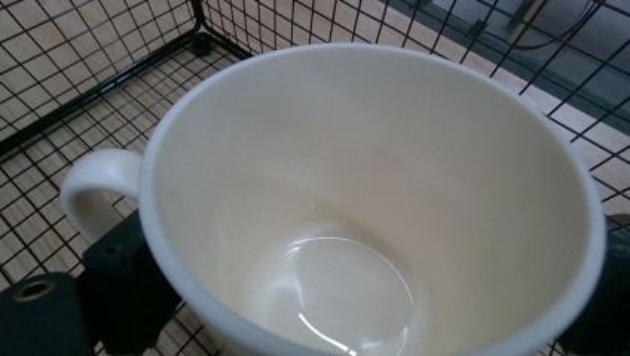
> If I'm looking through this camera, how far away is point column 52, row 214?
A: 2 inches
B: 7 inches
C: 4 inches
B
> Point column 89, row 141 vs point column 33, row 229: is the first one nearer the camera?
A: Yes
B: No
B
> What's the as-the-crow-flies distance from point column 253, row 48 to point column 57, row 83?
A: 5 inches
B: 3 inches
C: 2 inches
A
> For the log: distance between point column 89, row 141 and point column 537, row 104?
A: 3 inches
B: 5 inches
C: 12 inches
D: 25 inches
C
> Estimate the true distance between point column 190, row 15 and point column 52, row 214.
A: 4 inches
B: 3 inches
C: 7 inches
C
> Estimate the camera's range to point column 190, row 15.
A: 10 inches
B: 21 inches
A
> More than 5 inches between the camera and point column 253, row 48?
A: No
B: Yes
B
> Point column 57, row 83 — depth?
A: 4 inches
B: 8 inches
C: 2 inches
B
